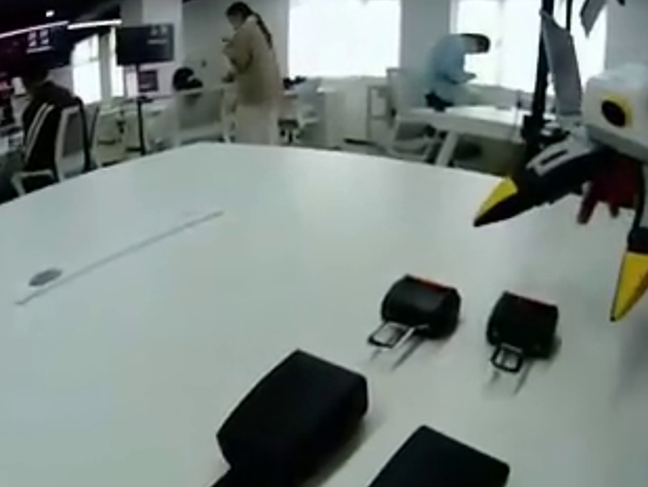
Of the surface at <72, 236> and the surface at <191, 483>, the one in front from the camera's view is the surface at <191, 483>.
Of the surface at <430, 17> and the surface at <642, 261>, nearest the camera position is the surface at <642, 261>.
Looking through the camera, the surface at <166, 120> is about 285.8 cm away.
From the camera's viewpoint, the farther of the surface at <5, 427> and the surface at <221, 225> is the surface at <221, 225>.
